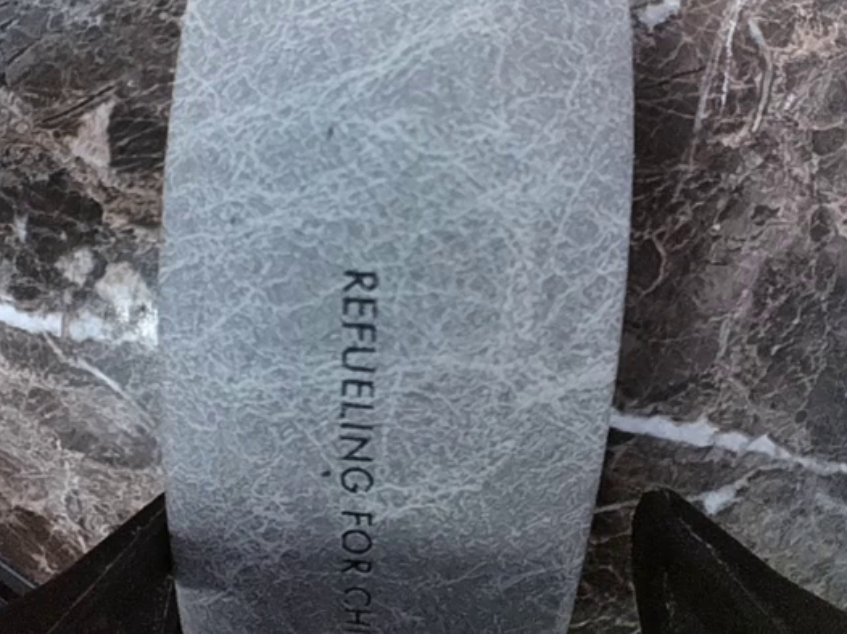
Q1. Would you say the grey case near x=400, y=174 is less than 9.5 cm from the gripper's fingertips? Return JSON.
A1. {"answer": true}

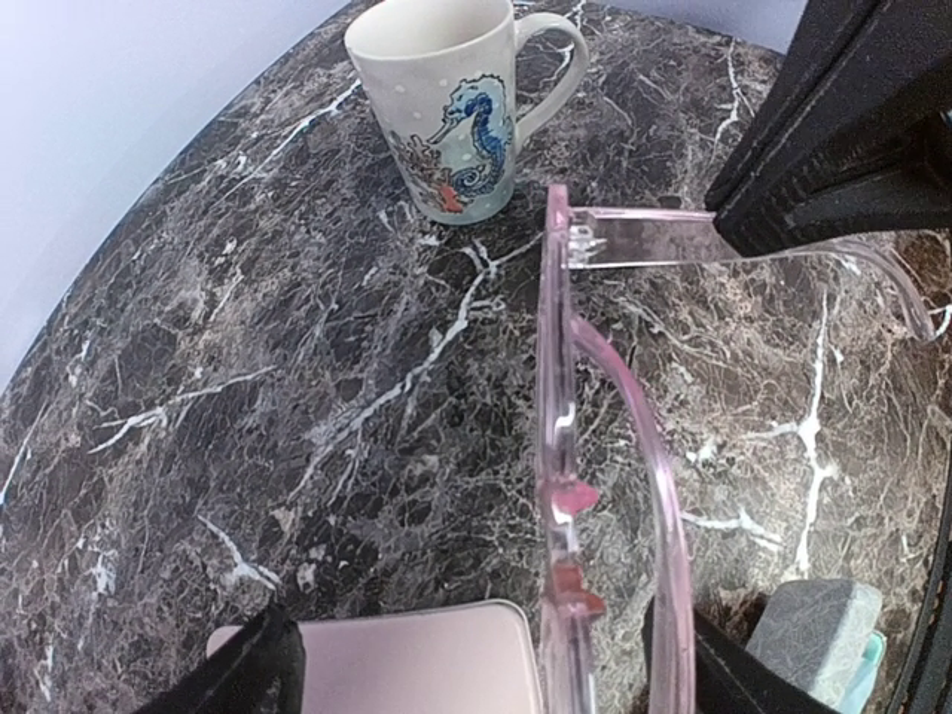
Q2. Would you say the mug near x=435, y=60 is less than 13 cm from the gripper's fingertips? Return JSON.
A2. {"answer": false}

